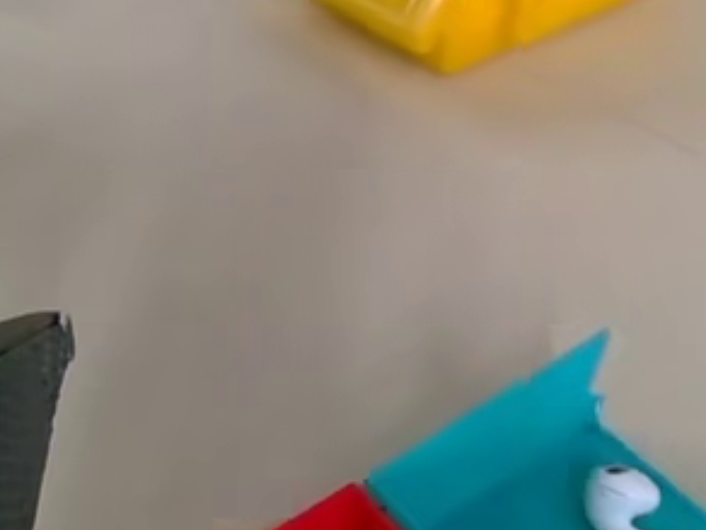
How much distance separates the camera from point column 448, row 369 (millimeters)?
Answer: about 283 mm
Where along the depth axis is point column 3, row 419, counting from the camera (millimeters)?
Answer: about 82 mm
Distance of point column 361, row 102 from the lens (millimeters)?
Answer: about 417 mm
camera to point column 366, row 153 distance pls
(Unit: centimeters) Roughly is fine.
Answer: about 38 cm
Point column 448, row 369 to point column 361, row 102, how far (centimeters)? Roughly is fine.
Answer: about 17 cm
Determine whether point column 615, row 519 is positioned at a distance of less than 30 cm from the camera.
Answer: yes
